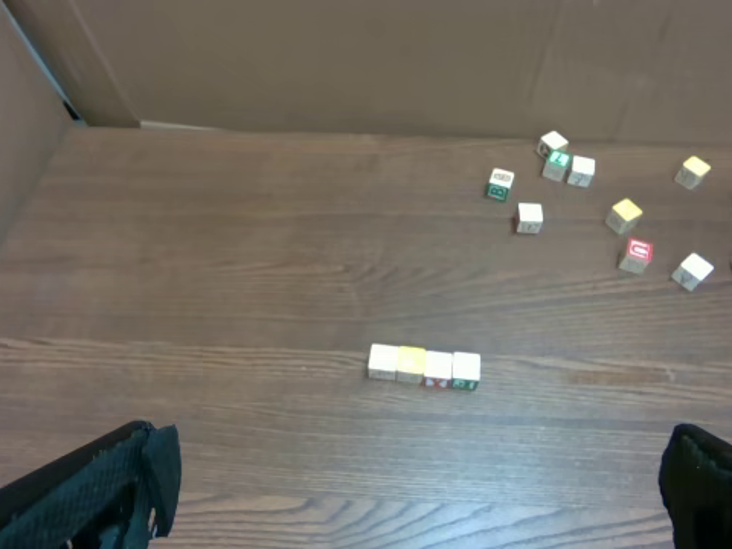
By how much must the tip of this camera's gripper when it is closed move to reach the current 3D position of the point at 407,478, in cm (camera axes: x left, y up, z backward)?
(-3.8, -17.4, -40.9)

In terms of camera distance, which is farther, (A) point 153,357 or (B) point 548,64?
(B) point 548,64

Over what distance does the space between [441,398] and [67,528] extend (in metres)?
0.498

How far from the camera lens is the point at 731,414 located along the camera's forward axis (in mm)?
519

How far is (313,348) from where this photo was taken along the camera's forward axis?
23.16 inches

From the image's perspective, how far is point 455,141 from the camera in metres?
0.774

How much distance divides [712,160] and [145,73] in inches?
35.11

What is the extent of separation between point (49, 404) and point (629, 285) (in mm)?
701

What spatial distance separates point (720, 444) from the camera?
2.96 inches

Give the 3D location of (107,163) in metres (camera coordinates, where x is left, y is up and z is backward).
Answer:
(0.389, 0.167, -0.773)

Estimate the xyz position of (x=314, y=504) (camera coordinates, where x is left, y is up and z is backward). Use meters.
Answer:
(0.050, -0.229, -0.496)

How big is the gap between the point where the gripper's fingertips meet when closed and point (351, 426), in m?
0.460

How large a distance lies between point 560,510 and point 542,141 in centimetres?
50.6

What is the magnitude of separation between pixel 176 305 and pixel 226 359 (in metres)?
0.103

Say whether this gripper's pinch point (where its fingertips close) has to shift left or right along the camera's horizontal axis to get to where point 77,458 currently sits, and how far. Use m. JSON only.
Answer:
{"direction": "left", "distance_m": 0.051}

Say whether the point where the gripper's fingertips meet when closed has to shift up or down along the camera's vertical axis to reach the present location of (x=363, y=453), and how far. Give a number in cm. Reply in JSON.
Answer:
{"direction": "down", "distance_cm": 15.4}

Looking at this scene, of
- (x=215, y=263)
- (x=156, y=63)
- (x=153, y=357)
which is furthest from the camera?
(x=156, y=63)

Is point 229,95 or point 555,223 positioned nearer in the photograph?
point 555,223

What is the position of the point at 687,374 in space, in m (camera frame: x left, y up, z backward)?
(-0.372, -0.116, -0.546)

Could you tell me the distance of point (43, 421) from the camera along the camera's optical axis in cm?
55.7

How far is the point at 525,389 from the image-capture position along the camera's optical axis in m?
0.548

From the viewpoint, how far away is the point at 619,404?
20.93 inches

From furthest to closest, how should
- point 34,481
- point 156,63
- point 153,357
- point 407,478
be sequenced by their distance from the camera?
point 156,63 > point 153,357 > point 407,478 > point 34,481

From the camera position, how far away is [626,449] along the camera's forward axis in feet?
1.659

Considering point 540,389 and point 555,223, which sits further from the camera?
point 555,223

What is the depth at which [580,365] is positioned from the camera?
0.560m

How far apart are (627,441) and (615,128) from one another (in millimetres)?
477
